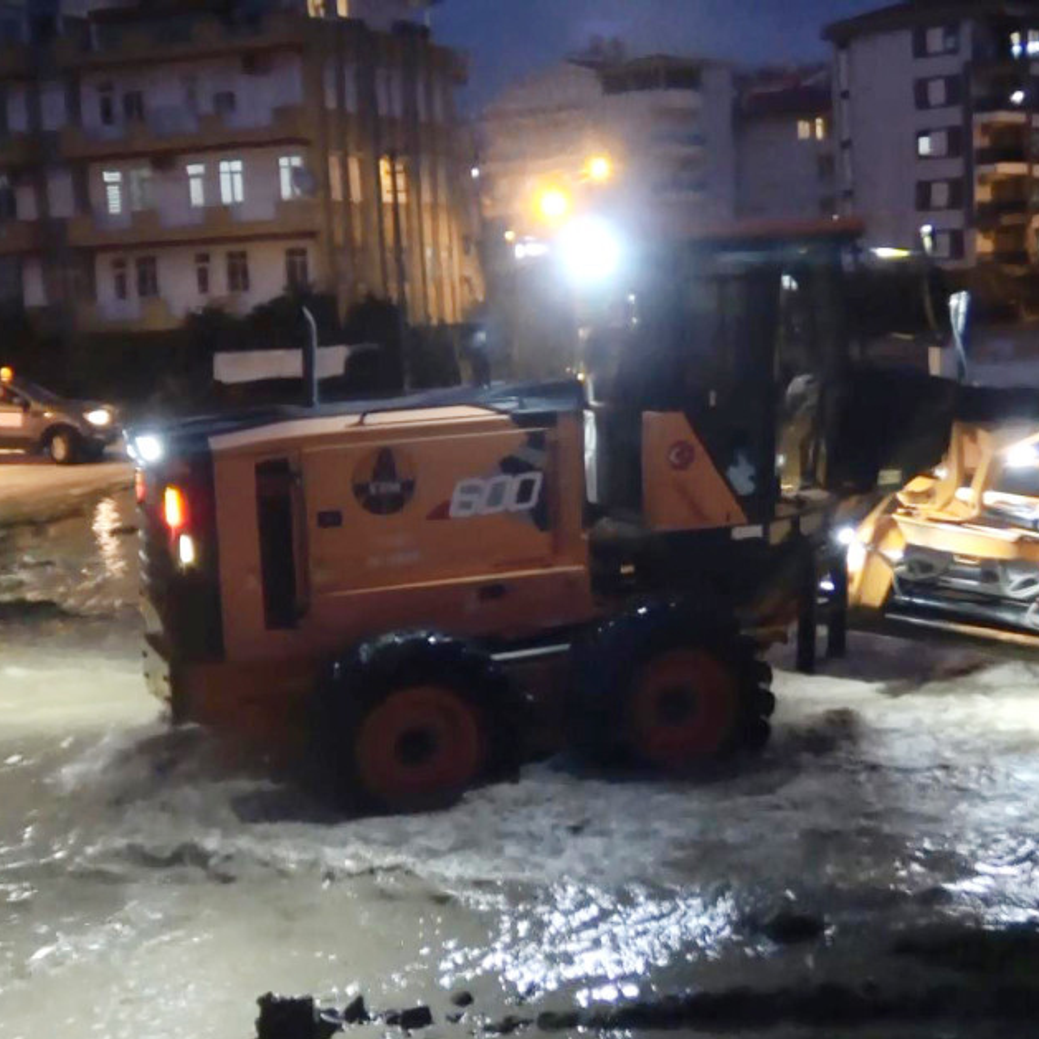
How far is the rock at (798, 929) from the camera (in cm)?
899.2
